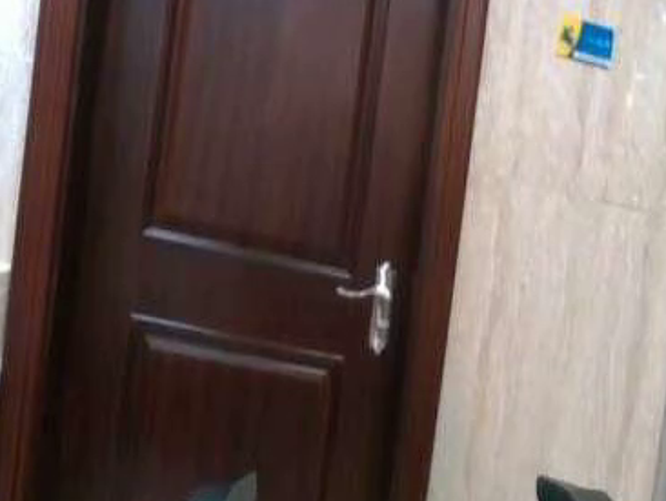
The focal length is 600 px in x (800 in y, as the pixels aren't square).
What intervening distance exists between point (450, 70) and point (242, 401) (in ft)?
2.190

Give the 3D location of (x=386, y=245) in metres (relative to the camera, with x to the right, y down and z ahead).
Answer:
(0.116, -0.008, 1.275)

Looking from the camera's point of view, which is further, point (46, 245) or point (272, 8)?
point (272, 8)

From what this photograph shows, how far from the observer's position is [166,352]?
1247 millimetres

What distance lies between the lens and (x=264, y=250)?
126.1cm

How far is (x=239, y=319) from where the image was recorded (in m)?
1.258

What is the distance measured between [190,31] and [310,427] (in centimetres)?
66.6

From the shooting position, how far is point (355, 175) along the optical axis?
1.273 m

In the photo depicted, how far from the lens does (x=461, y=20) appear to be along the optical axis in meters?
1.185

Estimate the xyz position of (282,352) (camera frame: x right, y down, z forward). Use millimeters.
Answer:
(-105, 164, 1265)

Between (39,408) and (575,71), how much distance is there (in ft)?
3.837

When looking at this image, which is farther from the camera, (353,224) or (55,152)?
(353,224)

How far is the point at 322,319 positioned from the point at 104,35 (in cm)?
60.7

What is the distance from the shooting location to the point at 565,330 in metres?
1.198

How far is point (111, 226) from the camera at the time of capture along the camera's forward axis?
48.70 inches

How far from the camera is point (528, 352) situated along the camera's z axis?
119.4cm

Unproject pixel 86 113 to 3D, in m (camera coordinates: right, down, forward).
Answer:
(-0.473, -0.195, 1.184)

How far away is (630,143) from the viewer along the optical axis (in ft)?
3.976

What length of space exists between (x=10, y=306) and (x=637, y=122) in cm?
125.9

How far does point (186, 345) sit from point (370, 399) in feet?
1.302

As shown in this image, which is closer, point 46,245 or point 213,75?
point 46,245
